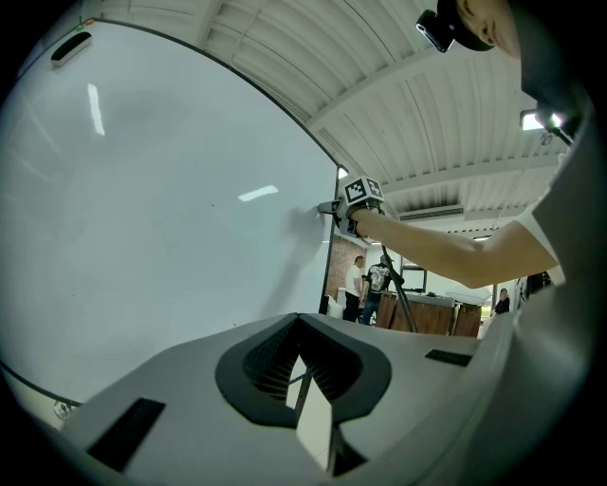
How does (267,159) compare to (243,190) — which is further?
(267,159)

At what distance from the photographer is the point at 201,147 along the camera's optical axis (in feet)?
0.744

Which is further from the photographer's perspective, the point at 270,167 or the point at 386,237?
the point at 270,167

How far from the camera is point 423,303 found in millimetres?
1347

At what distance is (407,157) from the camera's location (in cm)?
162.5

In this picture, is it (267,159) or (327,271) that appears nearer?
(267,159)

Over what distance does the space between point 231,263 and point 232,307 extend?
0.318 ft

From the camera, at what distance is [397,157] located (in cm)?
168.1

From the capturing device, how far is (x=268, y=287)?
1.143 ft

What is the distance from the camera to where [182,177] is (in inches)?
8.19

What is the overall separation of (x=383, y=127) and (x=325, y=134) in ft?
2.405

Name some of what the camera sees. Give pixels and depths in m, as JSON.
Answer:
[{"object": "whiteboard", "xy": [171, 209], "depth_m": 0.198}]

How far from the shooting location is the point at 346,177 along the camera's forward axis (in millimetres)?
2448

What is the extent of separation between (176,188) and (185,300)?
0.206 m

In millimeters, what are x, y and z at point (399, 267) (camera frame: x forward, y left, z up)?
(4395, -3397, -918)

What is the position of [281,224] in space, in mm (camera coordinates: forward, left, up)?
(381, 56, 44)

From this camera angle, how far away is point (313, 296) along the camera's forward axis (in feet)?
1.543

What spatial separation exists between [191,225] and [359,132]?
2.059 meters
